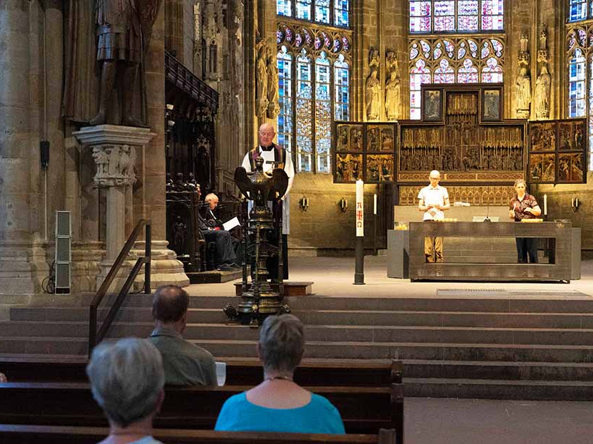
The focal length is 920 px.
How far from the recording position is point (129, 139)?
10972 mm

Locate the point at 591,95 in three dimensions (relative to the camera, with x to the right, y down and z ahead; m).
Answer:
(8.59, -3.70, 26.50)

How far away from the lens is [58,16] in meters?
11.1

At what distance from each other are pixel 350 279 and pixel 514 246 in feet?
15.4

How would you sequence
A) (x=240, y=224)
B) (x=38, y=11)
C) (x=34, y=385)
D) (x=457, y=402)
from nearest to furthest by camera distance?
(x=34, y=385), (x=457, y=402), (x=38, y=11), (x=240, y=224)

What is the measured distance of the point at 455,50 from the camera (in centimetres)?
2842

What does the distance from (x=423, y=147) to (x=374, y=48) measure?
17.7 feet

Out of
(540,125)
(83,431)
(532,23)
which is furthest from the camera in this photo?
(532,23)

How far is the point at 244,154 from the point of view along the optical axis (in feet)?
74.0

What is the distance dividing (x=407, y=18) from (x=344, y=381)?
79.6ft

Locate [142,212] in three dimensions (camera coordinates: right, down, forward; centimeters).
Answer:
(-196, -13, 1166)

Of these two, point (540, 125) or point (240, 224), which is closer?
point (240, 224)

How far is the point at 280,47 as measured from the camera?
26984 mm

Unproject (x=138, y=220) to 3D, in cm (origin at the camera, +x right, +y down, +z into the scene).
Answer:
(-200, -2, 1163)

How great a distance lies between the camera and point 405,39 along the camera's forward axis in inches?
1107

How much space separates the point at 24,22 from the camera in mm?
10935

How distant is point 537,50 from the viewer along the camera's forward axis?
2703cm

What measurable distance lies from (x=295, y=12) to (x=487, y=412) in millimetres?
21167

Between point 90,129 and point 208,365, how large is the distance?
6.67 meters

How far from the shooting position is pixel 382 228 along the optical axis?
25.6m

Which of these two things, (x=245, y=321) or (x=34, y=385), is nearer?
(x=34, y=385)

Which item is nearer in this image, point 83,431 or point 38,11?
point 83,431

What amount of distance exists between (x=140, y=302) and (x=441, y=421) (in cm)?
423
